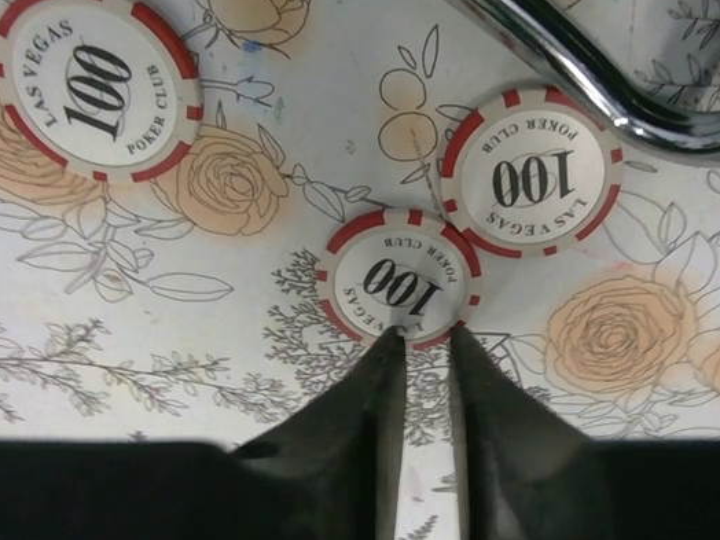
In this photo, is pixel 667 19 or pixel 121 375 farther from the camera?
pixel 121 375

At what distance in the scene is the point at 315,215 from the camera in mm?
139

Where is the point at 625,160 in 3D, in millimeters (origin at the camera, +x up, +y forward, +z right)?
(25, 126, 59)

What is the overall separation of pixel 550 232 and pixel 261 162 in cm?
6.8

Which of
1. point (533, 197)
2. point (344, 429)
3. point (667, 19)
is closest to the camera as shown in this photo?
point (344, 429)

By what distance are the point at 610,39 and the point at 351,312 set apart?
0.286 ft

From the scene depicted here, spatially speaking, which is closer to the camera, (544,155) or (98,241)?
(544,155)

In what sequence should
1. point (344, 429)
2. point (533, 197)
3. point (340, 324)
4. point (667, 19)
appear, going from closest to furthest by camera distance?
point (344, 429) → point (667, 19) → point (533, 197) → point (340, 324)

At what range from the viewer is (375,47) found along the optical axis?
0.390ft

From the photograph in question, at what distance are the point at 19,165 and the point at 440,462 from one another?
13.5cm

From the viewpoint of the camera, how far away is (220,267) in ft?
0.490

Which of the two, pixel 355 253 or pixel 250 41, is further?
pixel 355 253

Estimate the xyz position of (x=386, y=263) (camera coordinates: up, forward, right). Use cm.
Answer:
(0.2, 14.5, 0.7)

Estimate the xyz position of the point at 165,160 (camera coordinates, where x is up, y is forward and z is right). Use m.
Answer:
(0.024, 0.133, -0.041)

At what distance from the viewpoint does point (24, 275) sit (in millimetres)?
155

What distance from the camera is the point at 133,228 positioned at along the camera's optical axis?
0.146 m

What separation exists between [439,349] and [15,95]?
4.36 inches

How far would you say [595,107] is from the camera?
0.114m

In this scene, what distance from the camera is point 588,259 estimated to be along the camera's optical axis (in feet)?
0.459

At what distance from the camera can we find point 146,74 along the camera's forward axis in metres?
0.123

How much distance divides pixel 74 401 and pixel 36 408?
0.46 inches

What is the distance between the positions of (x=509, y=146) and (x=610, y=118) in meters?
0.022

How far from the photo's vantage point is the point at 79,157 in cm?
13.4
